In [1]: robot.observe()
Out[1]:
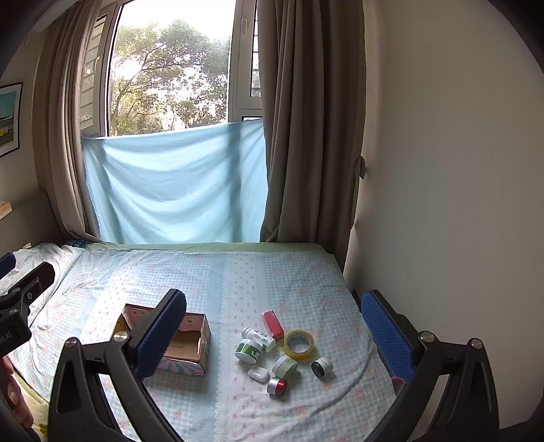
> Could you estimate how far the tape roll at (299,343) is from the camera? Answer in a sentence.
It's about 60.0 cm away.
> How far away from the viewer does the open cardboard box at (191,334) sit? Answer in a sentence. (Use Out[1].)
The camera is 60.3 cm from the open cardboard box at (191,334).
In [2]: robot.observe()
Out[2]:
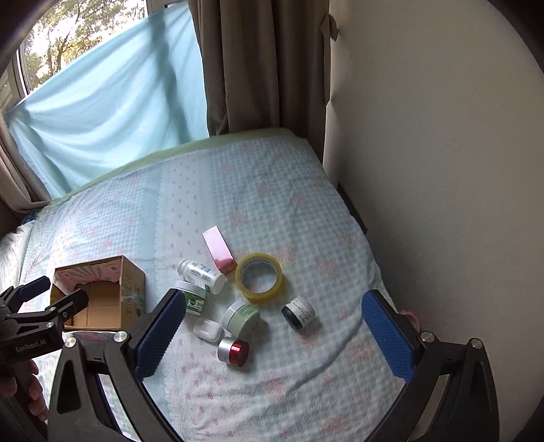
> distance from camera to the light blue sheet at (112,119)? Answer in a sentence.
It's 67.0 cm away.
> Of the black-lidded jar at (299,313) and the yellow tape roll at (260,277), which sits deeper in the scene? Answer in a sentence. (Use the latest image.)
The yellow tape roll is more distant.
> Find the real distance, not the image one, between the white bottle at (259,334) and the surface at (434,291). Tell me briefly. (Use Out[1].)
~57.0 cm
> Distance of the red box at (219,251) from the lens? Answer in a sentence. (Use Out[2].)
The camera is 43.3 cm from the red box at (219,251).
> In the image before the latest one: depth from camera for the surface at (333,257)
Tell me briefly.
About 103.0 cm.
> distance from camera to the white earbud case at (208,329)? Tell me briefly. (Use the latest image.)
Depth: 36.7 cm.
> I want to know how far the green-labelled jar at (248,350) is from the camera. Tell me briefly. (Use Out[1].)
Estimated at 52.3 cm.
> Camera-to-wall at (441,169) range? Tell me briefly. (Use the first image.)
Maybe 45.2 cm.
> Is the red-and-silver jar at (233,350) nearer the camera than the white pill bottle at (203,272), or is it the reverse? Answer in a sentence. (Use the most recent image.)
The red-and-silver jar sits closer.
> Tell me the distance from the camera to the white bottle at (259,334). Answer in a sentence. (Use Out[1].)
I'd say 58.7 cm.
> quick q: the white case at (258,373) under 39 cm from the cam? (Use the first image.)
No
